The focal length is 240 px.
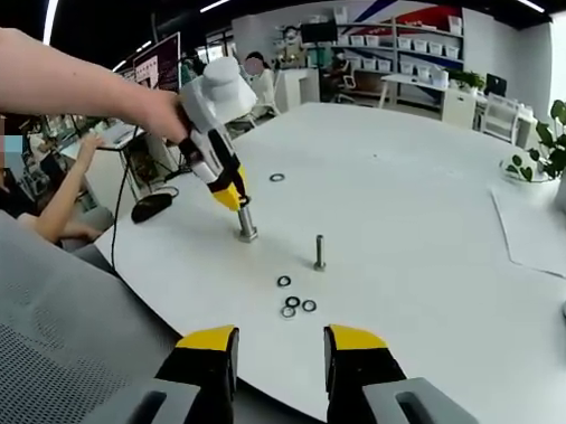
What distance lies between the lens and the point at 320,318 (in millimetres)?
264

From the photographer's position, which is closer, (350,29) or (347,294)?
(347,294)

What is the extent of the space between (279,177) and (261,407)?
1.513 feet

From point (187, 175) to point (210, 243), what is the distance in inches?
12.63

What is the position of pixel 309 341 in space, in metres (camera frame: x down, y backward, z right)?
(0.149, -0.241, 0.032)

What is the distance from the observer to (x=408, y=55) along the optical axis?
4.014 metres

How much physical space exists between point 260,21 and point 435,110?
4315 mm

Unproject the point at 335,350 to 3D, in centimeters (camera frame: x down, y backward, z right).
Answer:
(5.6, -8.2, 2.2)

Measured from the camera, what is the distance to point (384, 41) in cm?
413.5

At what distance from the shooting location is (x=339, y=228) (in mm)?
386

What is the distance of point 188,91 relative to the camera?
0.218 m

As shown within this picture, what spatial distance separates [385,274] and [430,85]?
125.09 inches

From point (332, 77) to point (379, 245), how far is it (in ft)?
16.309

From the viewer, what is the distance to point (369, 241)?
356 mm

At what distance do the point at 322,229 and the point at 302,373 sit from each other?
0.233 m

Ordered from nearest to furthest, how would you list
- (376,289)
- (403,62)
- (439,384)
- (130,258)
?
(439,384) → (376,289) → (130,258) → (403,62)

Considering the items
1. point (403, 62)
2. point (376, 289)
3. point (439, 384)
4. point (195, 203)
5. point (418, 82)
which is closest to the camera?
point (439, 384)

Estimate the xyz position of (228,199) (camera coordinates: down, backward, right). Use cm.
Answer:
(-1.7, -31.1, -7.3)

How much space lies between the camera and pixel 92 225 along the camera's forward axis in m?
0.782

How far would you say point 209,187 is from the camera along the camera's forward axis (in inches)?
11.62

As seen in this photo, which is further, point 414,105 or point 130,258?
point 414,105

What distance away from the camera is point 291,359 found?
225 millimetres

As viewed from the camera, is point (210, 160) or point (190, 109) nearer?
point (190, 109)
